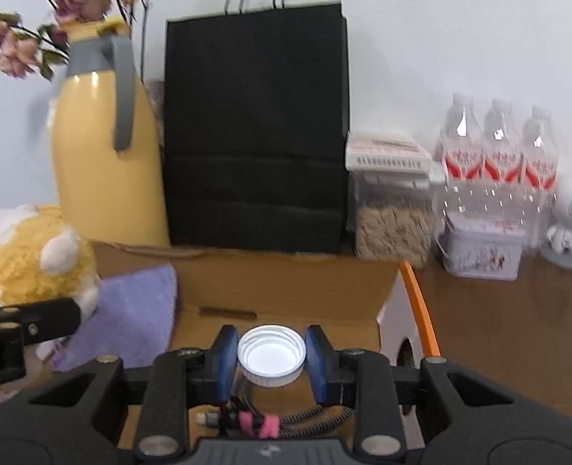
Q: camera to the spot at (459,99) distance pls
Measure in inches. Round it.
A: 18 inches
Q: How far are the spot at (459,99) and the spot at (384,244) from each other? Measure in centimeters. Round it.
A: 23 centimeters
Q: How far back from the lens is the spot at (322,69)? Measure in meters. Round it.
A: 0.42 meters
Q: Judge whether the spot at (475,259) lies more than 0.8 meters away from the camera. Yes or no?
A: no
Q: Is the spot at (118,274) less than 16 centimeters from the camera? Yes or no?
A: no
